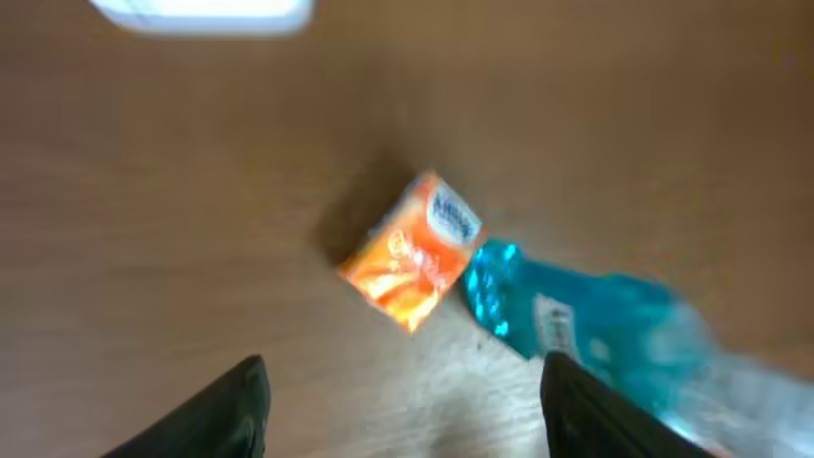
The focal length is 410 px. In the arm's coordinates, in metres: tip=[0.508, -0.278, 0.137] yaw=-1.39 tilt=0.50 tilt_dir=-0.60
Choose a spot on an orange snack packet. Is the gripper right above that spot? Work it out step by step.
Orange snack packet: at (405, 267)
Spot straight below the gripper: (310, 262)
Offset right in the picture ≈ 0.046 m
Offset up in the picture ≈ 0.000 m
Picture right, in the arm's axes = (cos(yaw), sin(yaw)) = (cos(-1.39), sin(-1.39)) = (0.180, -0.984)
Picture up, in the arm's axes = (-sin(yaw), cos(yaw)) = (0.984, 0.180)
Move = offset right × picture right + offset up × picture up = 0.046 × (0.180, -0.984) + 0.000 × (0.984, 0.180) = (0.008, -0.045) m
Goal = tip + move = (0.508, -0.278) + (0.008, -0.045) = (0.516, -0.323) m
Distance to move = √(0.008² + (-0.045)²) = 0.046 m
Lined up (within 0.02 m)? 0.046 ≥ 0.02, so no
